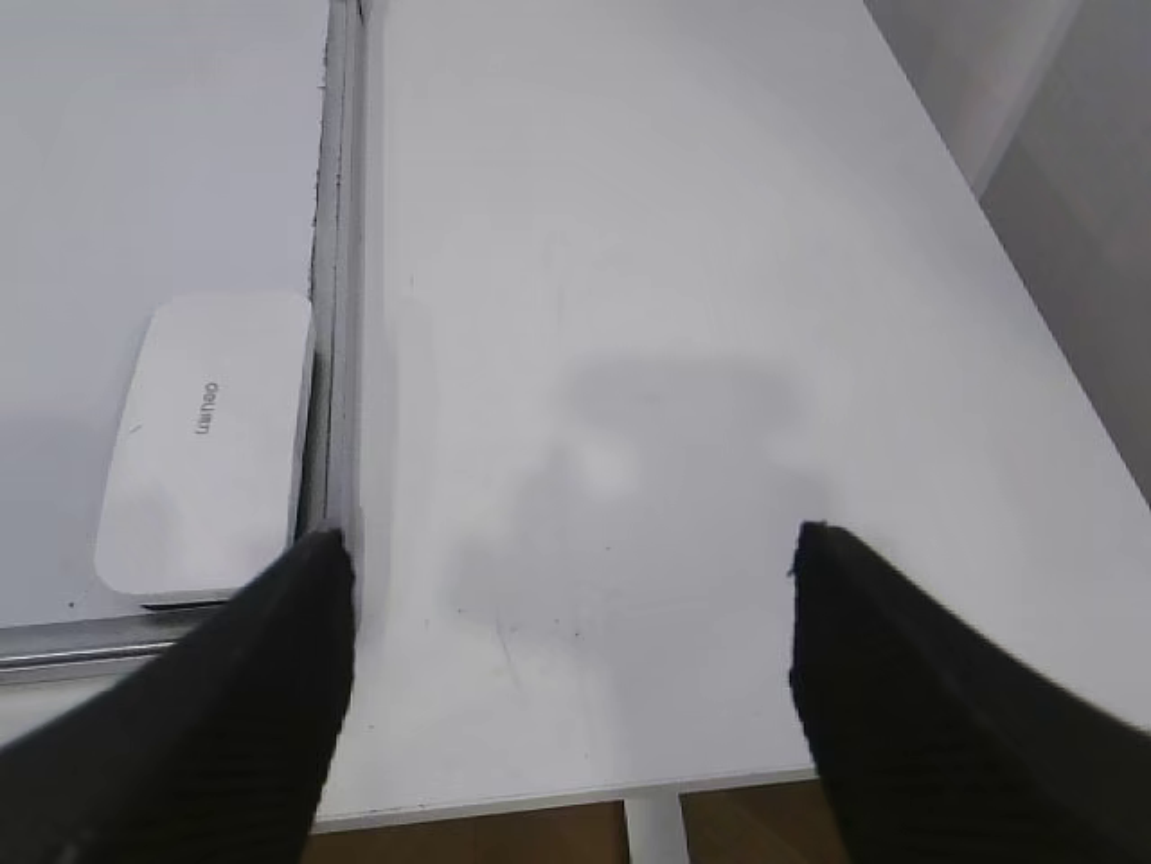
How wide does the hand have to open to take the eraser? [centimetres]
6 cm.
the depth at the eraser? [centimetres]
31 cm.
